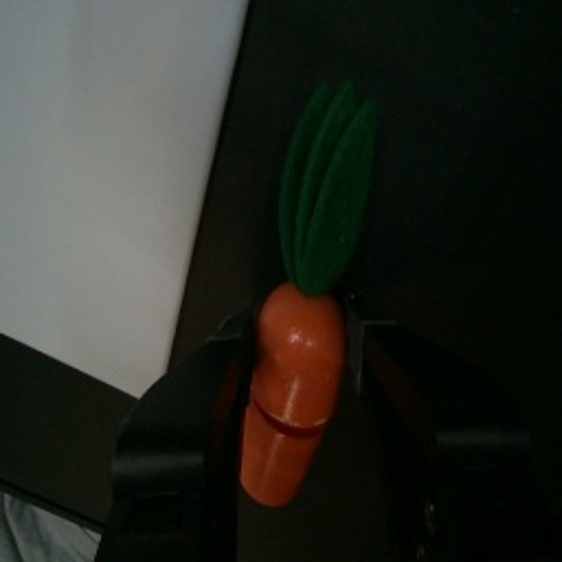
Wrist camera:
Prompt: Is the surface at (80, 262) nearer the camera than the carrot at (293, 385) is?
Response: no

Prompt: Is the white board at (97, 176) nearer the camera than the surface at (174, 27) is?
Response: no

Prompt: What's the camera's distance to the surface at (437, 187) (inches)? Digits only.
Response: 4.9

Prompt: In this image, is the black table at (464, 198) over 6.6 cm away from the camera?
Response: yes

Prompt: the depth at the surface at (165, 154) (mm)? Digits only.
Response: 134

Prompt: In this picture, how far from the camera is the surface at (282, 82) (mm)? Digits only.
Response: 121

